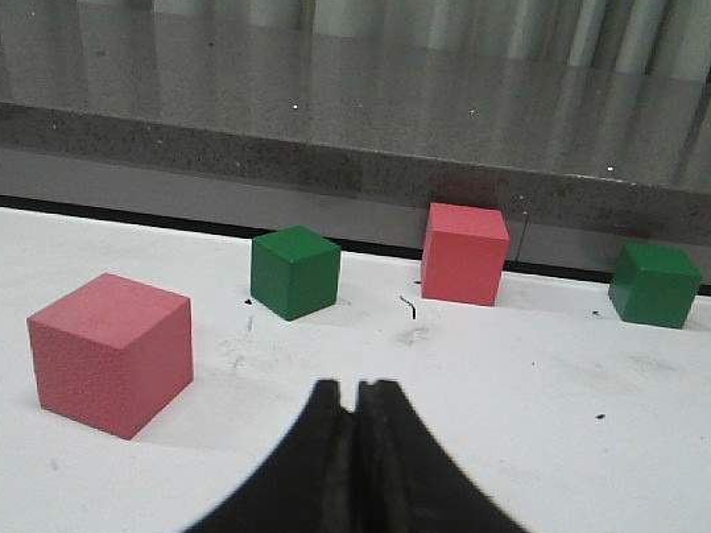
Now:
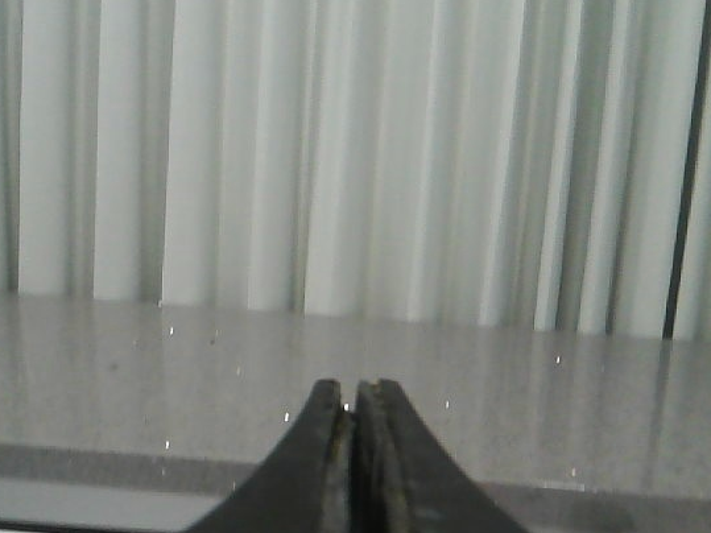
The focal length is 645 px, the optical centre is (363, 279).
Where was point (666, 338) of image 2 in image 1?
[710, 82]
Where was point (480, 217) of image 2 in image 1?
out of view
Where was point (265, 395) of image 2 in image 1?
[271, 88]
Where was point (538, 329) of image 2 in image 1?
[572, 65]
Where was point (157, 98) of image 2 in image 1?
out of view
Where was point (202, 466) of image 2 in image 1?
[202, 137]
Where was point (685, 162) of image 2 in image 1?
out of view
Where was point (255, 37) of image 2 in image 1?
out of view
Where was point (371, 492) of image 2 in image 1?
on the gripper
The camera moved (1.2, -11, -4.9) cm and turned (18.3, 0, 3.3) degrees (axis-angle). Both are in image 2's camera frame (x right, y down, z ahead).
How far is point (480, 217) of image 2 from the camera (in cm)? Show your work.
In image 1: out of view, so can't triangulate
Estimated depth ≈ 119.1 cm
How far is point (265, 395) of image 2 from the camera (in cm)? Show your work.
In image 1: (271, 88)
Lens distortion: small
Without the rotation = (271, 88) rotated by (-18.3, 0, -3.3) degrees = (270, 305)
Parallax in y = 305 - 395 = -90 px
Pixels from centre = 305 - 279 = 26 px
Depth = (focal length * move down - pixels from centre * move ahead) / parallax = (645 * (-11) - 26 * (-4.9)) / (-90) = (-7095 - (-127.4)) / (-90) = -6967.6 / (-90) = 77.4 cm
